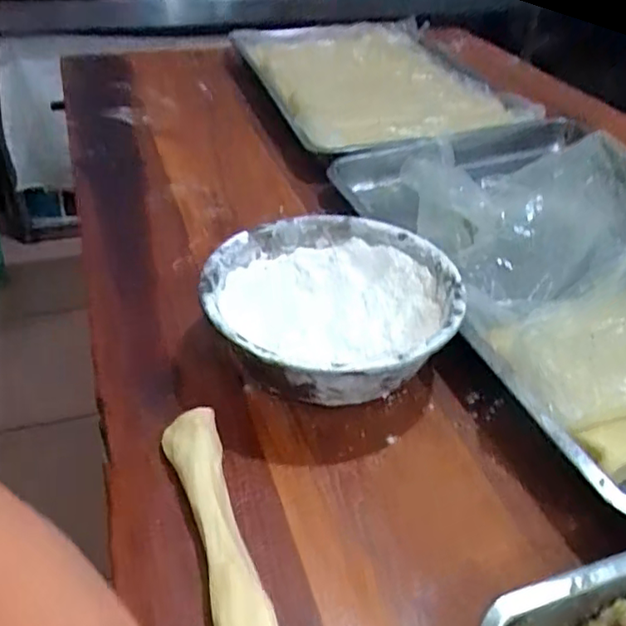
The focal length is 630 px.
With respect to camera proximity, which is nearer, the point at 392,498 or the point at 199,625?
the point at 199,625

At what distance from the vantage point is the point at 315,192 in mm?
875

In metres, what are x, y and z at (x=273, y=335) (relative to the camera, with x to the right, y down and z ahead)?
(-0.033, 0.018, 0.527)

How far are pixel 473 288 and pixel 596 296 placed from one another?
12.1 cm

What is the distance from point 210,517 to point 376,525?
0.396ft

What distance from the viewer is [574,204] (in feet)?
2.463

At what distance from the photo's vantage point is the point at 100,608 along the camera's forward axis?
269mm

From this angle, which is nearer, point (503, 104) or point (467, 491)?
point (467, 491)

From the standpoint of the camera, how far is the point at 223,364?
56.4 centimetres

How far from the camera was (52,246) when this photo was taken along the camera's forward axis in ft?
6.966

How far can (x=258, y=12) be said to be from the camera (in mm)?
1653

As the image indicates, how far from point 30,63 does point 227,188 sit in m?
1.081

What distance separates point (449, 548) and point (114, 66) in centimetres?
106.2

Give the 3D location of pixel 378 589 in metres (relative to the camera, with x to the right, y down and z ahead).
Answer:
(0.044, 0.186, 0.422)

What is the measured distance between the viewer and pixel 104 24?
5.603ft

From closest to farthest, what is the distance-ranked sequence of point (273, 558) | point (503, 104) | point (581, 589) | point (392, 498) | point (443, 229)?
point (581, 589) < point (273, 558) < point (392, 498) < point (443, 229) < point (503, 104)

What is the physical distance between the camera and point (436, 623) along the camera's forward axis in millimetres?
399

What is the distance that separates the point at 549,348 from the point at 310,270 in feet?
0.783

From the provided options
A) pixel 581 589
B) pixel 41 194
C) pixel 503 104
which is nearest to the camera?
pixel 581 589

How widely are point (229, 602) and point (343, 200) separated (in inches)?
22.69

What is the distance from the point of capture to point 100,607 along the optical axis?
10.59 inches

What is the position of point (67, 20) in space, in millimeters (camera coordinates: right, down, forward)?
(-659, -786, 1692)

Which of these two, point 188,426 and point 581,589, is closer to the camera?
point 581,589
